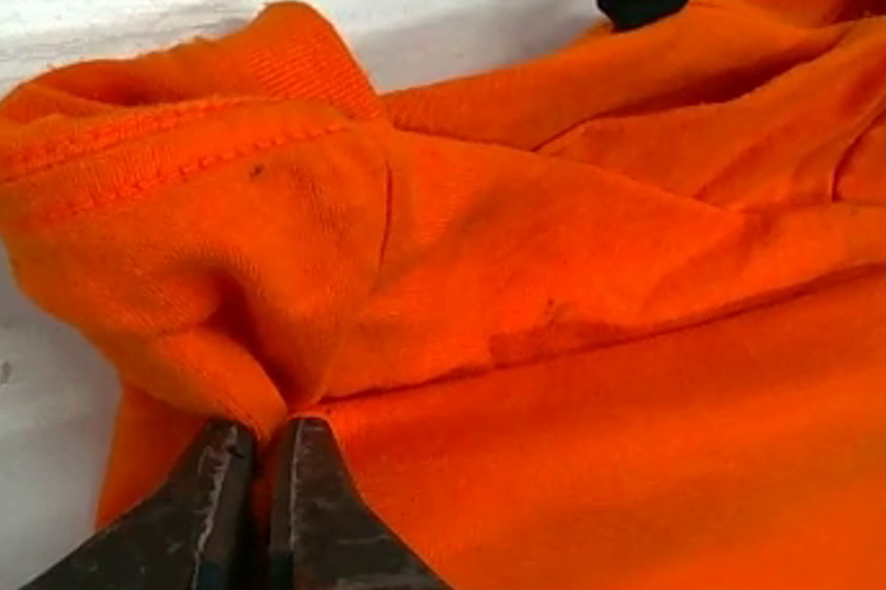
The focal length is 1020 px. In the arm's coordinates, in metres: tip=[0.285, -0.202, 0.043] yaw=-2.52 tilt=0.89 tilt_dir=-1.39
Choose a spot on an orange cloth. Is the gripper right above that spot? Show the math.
Orange cloth: at (632, 310)
Spot straight below the gripper: (205, 410)
Offset right in the picture ≈ 0.081 m
Offset up in the picture ≈ 0.016 m
Picture right, in the arm's axes = (cos(yaw), sin(yaw)) = (cos(-2.52), sin(-2.52)) = (-0.813, -0.582)
Picture up, in the arm's axes = (-sin(yaw), cos(yaw)) = (0.582, -0.813)
Move = offset right × picture right + offset up × picture up = 0.081 × (-0.813, -0.582) + 0.016 × (0.582, -0.813) = (-0.057, -0.060) m
Goal = tip + move = (0.285, -0.202) + (-0.057, -0.060) = (0.228, -0.262) m
Length of the move = √((-0.057)² + (-0.060)²) = 0.083 m
Lined up (within 0.02 m)? 0.083 ≥ 0.02, so no
